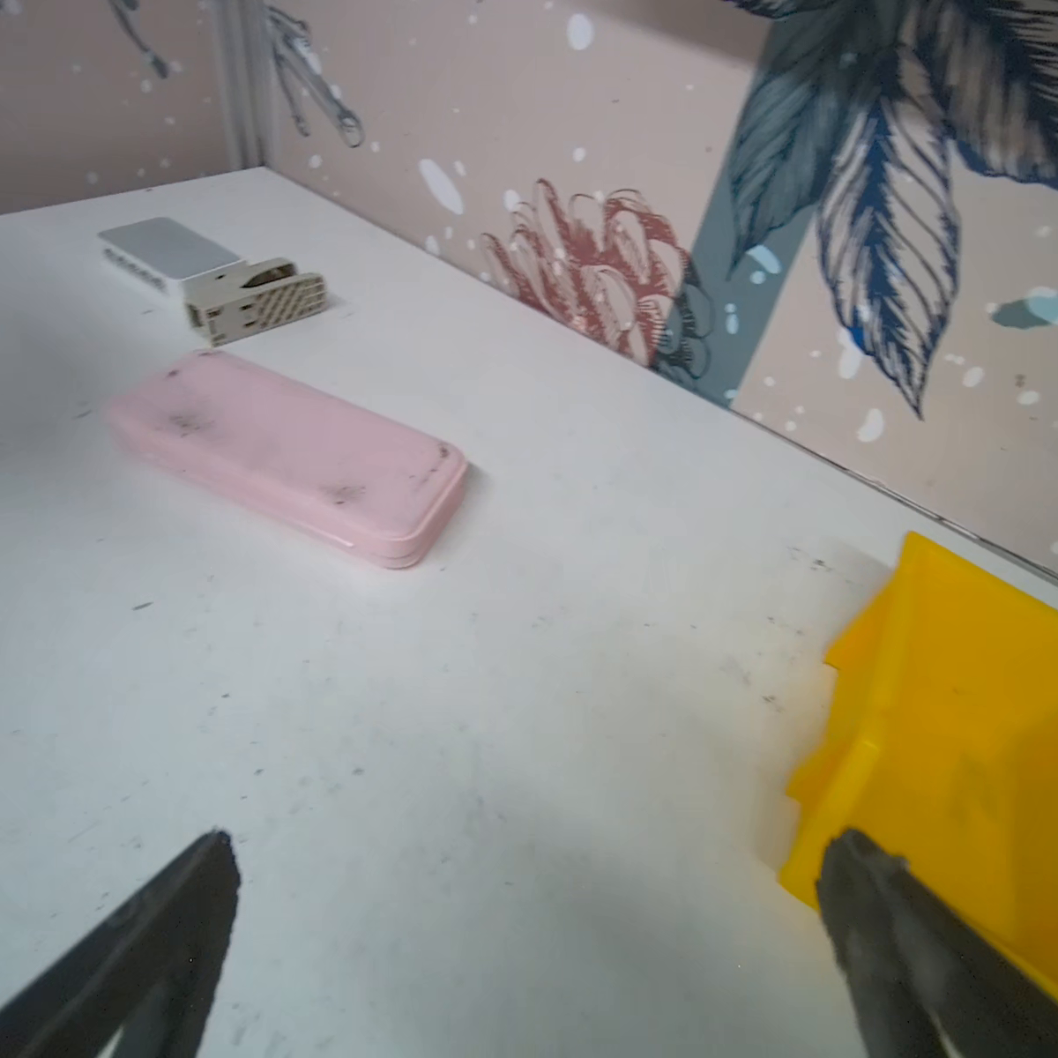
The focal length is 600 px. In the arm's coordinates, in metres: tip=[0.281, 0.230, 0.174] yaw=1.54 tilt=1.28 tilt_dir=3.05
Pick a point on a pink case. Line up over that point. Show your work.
Pink case: pixel (273, 443)
Going straight down, the gripper lands at: (430, 1035)
Offset right in the image ≈ -0.123 m
Offset up in the image ≈ 0.246 m
Image right, in the arm's axes = (cos(yaw), sin(yaw)) = (cos(1.54), sin(1.54)) = (0.031, 1.000)
Image up, in the arm's axes = (-sin(yaw), cos(yaw)) = (-1.000, 0.031)
Move = offset right × image right + offset up × image up = -0.123 × (0.031, 1.000) + 0.246 × (-1.000, 0.031) = (-0.250, -0.115) m
New position = tip + move = (0.281, 0.230) + (-0.250, -0.115) = (0.031, 0.115) m
Length of the move = √((-0.250)² + (-0.115)²) = 0.275 m
Lined up before the move (within 0.02 m)? 0.275 ≥ 0.02, so no
